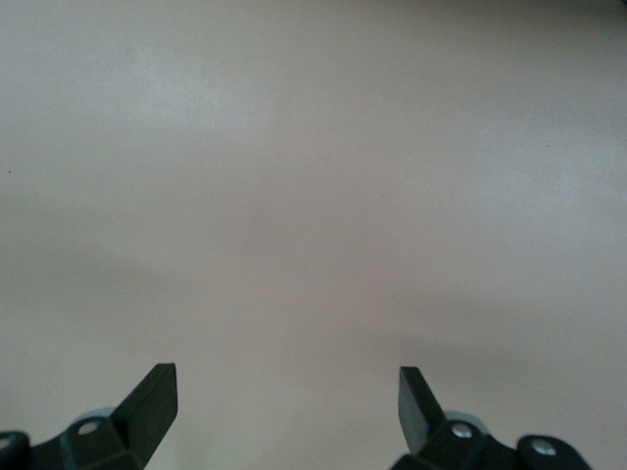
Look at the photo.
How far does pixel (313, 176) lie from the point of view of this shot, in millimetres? 537 mm.
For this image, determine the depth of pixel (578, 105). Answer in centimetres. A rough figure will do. 51 cm.
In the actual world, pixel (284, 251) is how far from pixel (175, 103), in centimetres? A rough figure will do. 26 cm.
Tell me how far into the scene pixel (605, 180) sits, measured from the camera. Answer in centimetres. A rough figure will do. 52 cm.
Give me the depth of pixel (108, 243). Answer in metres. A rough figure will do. 0.57 m.
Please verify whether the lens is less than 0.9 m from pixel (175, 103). Yes.
